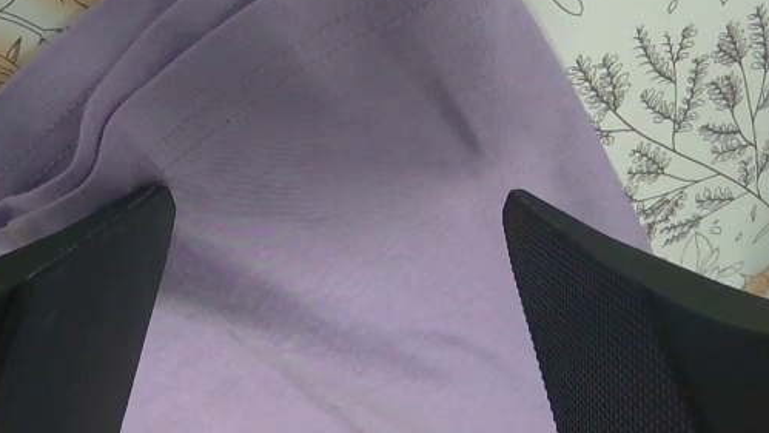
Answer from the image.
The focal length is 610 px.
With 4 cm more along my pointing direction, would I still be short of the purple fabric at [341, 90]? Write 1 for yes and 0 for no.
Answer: 0
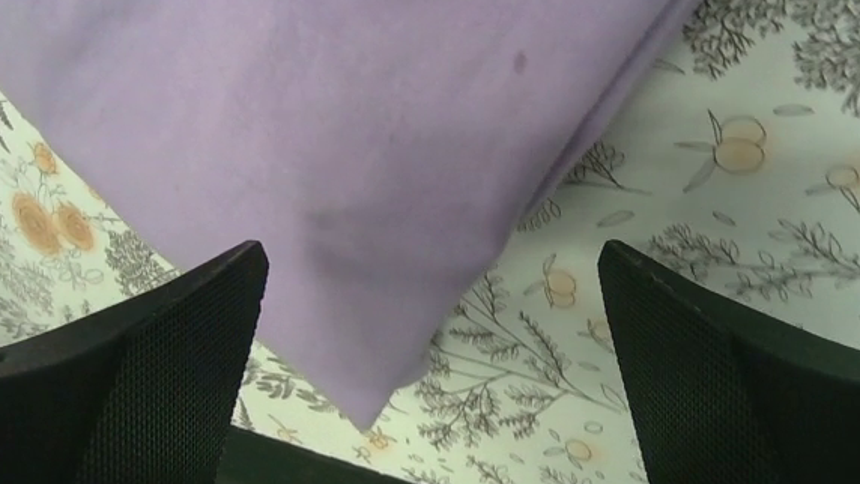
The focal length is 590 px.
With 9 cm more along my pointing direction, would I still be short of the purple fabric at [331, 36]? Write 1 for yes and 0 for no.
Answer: 0
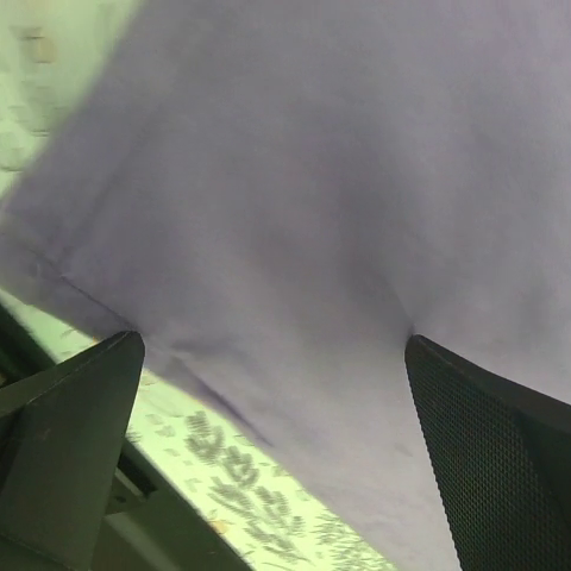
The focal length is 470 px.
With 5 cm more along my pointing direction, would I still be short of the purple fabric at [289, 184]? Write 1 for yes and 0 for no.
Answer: 0
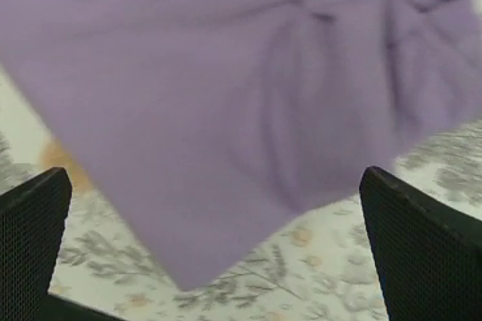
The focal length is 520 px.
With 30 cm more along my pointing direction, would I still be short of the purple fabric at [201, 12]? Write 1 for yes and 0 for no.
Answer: 0
